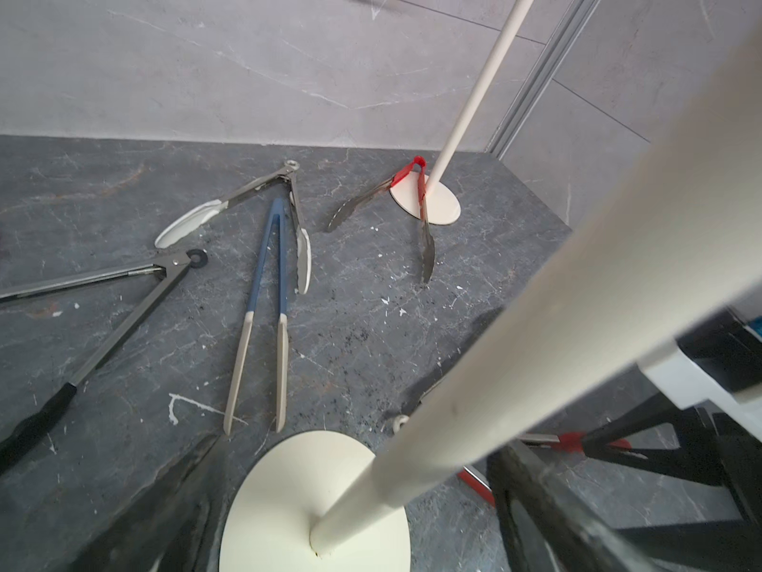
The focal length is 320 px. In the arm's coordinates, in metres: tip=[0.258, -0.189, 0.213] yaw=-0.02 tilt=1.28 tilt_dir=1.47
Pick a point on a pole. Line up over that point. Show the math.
Pole: at (674, 231)
Where the gripper would land: (284, 551)
Gap right in the image ~ 0.014 m
Gap up in the image ~ -0.003 m
Image right, in the arm's axes = (cos(yaw), sin(yaw)) = (cos(-0.02), sin(-0.02)) = (1.000, -0.020)
Image up, in the arm's axes = (-sin(yaw), cos(yaw)) = (0.020, 1.000)
Move = gap right * image right + gap up * image up = 0.014 * (1.000, -0.020) + (-0.003) * (0.020, 1.000) = (0.014, -0.003) m
Target = tip + move = (0.258, -0.189) + (0.014, -0.003) = (0.272, -0.192) m
Distance to move = sqrt(0.014**2 + (-0.003)**2) = 0.014 m
Lined up already (within 0.02 m)? 0.014 < 0.02, so yes
